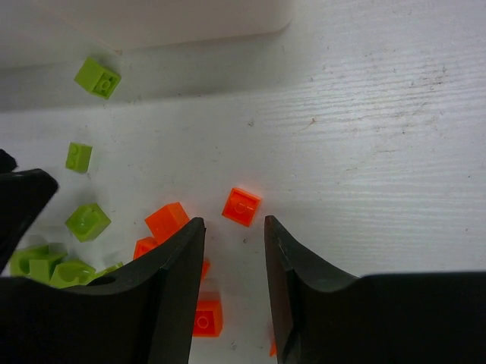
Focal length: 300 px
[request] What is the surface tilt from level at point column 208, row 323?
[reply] ~4°
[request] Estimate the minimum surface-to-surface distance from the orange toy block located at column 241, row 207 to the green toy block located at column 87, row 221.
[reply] ~7.1 cm
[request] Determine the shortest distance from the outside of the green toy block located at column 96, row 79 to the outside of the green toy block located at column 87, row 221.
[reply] ~6.2 cm
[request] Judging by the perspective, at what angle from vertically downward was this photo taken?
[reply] ~12°
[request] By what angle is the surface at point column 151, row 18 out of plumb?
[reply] ~6°
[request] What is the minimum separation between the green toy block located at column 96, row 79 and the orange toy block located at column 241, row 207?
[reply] ~9.2 cm
